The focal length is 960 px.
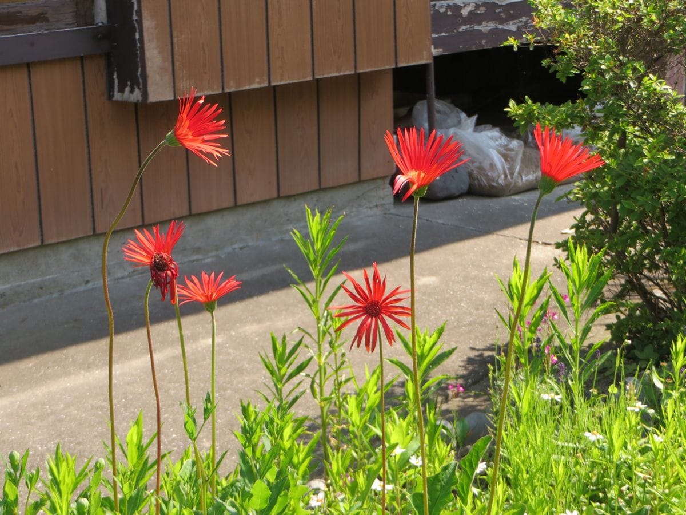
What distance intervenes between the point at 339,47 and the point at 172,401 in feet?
8.86

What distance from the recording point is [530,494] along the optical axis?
227 cm

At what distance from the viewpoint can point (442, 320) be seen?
4773 millimetres

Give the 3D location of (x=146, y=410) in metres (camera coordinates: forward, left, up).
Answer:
(3.97, 0.81, -0.63)

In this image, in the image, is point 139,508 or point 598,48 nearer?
point 139,508

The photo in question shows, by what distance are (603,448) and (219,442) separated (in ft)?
5.12

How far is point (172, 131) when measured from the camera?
154 centimetres

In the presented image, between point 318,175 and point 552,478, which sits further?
point 318,175

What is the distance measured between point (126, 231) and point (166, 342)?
3.88 feet

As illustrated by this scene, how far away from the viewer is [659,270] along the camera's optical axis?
4.06 metres

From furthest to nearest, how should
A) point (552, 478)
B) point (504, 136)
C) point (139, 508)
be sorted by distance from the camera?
point (504, 136) > point (552, 478) > point (139, 508)

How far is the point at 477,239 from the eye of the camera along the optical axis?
6160 millimetres

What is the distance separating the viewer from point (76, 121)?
5.15m

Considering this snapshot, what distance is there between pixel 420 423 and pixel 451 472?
0.22 m

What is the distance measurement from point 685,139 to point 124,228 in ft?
10.2

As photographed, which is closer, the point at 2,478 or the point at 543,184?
the point at 543,184

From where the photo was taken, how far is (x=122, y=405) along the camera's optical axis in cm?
396

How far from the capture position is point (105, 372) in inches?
167

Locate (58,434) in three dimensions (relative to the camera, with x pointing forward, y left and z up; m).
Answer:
(3.69, 1.10, -0.68)

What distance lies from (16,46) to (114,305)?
141 centimetres

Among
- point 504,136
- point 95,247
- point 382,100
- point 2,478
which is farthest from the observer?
point 504,136

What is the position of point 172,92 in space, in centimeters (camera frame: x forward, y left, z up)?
(514, 91, 88)

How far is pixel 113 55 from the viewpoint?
516 centimetres
